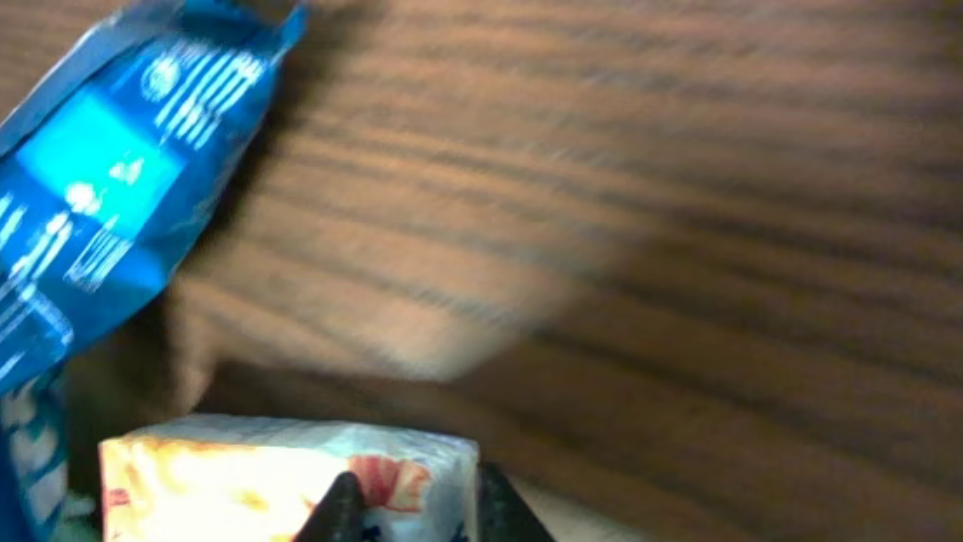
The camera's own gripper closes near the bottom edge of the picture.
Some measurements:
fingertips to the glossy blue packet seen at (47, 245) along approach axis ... 1.9 centimeters
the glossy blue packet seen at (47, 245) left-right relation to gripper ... left
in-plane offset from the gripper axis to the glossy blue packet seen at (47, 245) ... left 6.1 centimeters, then up 4.1 centimeters
